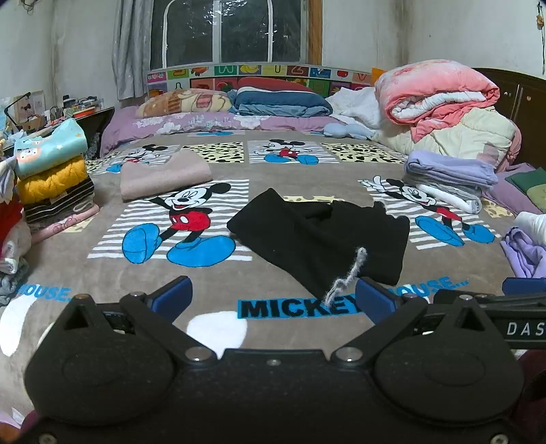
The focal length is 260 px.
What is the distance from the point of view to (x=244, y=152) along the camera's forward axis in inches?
35.47

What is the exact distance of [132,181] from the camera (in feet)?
1.792

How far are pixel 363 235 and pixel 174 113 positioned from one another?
4.328 feet

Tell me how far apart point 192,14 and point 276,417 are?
206.4 cm

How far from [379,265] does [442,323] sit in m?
0.301

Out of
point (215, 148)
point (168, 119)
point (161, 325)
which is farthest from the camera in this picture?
point (168, 119)

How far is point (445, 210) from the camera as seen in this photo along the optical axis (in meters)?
0.539

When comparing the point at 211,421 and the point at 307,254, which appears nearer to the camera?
the point at 211,421

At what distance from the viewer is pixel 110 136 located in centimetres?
126.7

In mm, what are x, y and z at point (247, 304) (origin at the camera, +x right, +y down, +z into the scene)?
(-34, 105, 305)

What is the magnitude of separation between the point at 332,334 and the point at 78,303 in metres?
0.264

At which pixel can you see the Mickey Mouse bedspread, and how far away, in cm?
(102, 280), 31.4 cm

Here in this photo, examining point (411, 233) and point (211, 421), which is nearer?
point (211, 421)

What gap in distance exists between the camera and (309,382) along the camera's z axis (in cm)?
5.0

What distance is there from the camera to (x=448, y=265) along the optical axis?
36.1 cm

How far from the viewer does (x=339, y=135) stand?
1.169m

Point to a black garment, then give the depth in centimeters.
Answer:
(317, 239), 37.9 centimeters

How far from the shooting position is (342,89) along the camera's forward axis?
1556 mm

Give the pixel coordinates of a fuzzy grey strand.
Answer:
[346, 281]

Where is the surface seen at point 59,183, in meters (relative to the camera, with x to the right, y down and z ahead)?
(-0.452, -0.078, 0.388)
